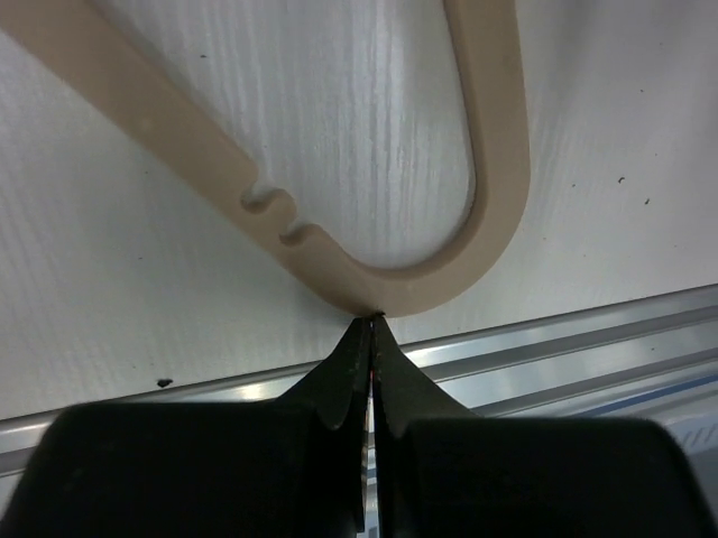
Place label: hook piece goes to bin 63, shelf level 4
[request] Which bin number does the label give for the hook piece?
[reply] Bin 63
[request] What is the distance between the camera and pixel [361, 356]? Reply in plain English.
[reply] Roughly 10.6 cm from the viewpoint.
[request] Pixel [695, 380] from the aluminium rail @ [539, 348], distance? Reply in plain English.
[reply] That's roughly 12.2 cm.
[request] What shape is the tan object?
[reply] It is a curved hook, like a letter J or U, with small notches cut into its inner edge.
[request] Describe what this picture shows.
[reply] A dark gripper holds or touches the bottom of a tan, hook-shaped piece on a pale, speckled surface, with shiny metal strips running along its edge.
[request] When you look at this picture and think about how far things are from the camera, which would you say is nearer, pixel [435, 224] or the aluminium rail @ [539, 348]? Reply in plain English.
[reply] Pixel [435, 224] is closest.
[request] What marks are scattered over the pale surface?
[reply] Small dark specks
